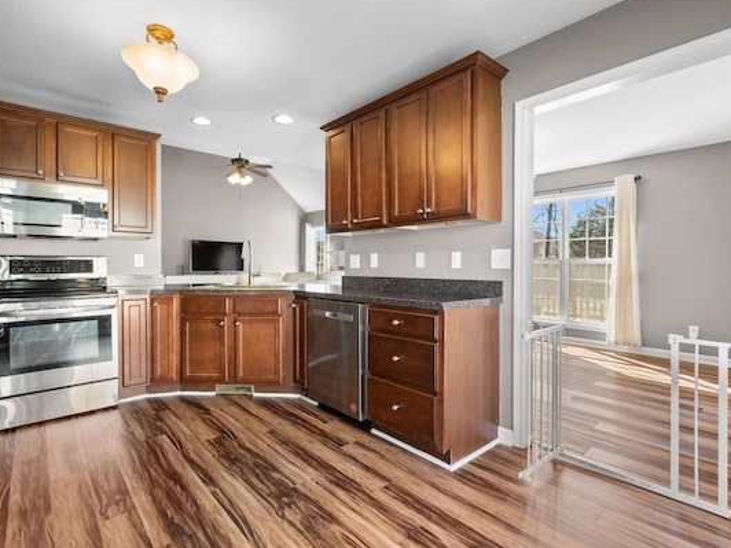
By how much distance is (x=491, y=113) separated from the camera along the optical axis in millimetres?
2418

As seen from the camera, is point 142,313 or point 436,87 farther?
point 142,313

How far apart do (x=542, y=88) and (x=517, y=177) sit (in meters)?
0.51

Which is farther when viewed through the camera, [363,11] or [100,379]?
[100,379]

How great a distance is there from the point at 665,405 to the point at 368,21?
11.1 ft

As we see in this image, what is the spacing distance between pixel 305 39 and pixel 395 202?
1123 mm

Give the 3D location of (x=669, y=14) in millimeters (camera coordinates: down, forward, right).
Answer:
(-1190, 1904, 1387)

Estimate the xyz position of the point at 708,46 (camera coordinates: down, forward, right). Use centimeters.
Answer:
(-99, 181, 148)

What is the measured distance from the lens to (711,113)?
3788 millimetres

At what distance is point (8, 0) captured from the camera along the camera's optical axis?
1830mm

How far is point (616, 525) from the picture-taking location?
1717 mm

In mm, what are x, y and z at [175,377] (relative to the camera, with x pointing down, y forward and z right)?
(866, 3241, -1605)

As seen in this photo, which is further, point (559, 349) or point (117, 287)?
point (117, 287)

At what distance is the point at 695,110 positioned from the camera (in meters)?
3.72

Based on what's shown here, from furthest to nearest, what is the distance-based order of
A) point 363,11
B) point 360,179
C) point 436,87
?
point 360,179 → point 436,87 → point 363,11

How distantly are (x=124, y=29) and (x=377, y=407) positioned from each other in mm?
2604

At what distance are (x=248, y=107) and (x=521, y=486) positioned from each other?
125 inches

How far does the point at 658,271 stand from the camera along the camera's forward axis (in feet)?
16.4

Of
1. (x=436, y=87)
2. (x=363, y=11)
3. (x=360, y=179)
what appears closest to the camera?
(x=363, y=11)

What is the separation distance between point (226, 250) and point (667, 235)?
21.9 feet

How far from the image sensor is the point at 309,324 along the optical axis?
9.86ft

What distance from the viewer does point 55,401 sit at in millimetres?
2680

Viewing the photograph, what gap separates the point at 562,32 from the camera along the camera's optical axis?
2252mm
